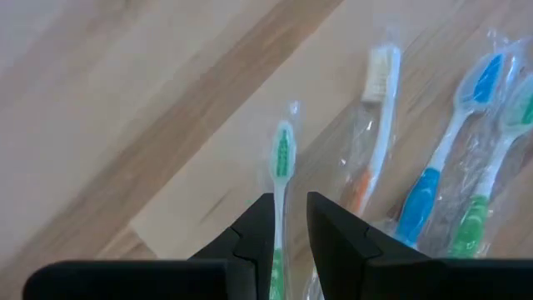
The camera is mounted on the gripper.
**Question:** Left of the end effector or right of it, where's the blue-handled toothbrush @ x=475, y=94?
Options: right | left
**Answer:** right

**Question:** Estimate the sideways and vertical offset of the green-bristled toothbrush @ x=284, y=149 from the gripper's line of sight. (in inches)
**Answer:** 0.1 inches left, 0.3 inches up

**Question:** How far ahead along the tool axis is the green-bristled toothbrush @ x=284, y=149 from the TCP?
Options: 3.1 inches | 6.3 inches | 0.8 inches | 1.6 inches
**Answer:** 1.6 inches

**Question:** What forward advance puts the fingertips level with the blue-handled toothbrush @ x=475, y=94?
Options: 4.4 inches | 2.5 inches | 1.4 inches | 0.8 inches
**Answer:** 1.4 inches

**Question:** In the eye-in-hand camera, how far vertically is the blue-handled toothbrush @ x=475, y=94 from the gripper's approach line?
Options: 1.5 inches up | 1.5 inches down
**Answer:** 1.5 inches up

